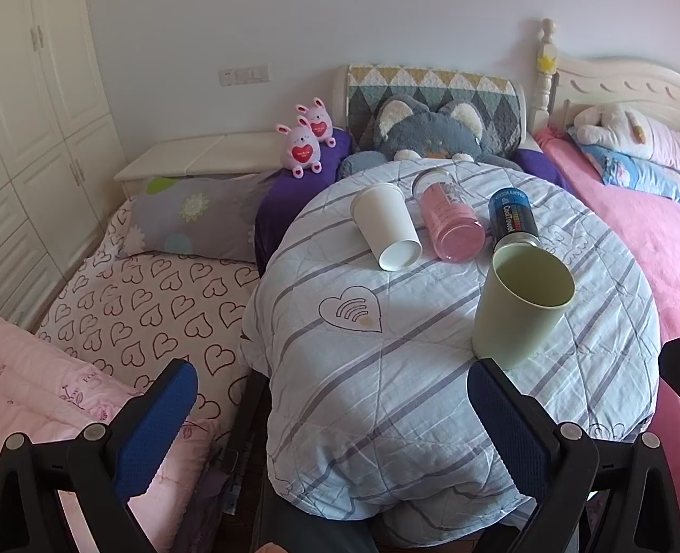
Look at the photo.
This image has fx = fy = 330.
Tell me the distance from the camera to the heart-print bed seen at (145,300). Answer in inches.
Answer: 37.0 inches
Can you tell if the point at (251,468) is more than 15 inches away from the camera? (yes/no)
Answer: Yes
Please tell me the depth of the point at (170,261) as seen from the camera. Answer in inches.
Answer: 42.0 inches
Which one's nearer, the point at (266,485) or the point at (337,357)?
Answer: The point at (337,357)
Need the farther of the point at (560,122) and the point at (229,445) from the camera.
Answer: The point at (560,122)
